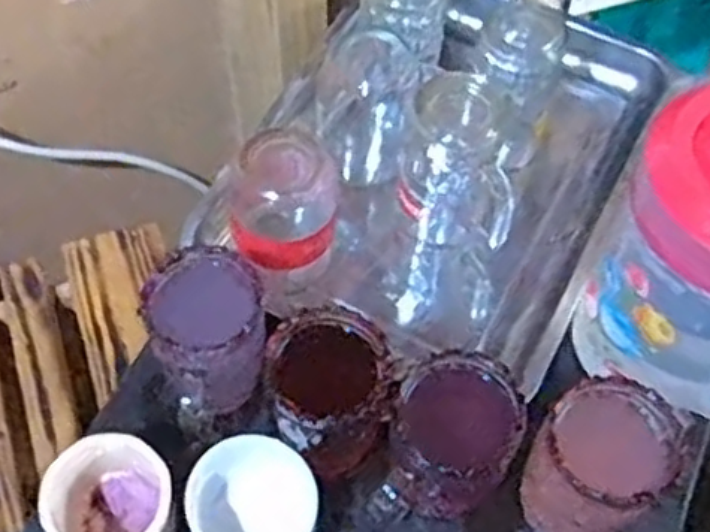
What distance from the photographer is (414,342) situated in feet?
2.267

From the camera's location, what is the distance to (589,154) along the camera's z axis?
77.8 cm

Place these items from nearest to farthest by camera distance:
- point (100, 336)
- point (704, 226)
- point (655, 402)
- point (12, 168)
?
point (704, 226), point (655, 402), point (100, 336), point (12, 168)

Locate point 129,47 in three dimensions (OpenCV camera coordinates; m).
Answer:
(-0.213, -0.207, 0.844)

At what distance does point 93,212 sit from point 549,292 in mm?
519

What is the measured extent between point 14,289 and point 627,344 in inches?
21.50

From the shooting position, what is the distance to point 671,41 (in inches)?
56.78

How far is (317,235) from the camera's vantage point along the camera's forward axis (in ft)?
2.138

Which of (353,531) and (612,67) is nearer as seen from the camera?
(353,531)

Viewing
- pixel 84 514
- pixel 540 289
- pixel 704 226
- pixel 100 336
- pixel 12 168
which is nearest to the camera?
pixel 704 226

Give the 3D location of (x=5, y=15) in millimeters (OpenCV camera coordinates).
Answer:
(-307, -220, 779)

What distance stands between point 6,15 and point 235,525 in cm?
48.7

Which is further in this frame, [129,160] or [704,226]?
[129,160]

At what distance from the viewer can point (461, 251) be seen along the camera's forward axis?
734mm

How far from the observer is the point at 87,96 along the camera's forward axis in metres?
0.873

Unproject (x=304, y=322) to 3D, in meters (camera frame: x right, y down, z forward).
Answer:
(-0.031, 0.034, 0.548)

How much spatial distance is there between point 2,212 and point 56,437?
0.296m

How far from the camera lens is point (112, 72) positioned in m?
0.860

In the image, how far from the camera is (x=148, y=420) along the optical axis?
637 mm

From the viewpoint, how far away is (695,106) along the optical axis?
508mm

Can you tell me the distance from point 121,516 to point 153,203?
1.558 feet

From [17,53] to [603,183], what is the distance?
529 mm

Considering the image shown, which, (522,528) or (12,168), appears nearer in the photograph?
(522,528)
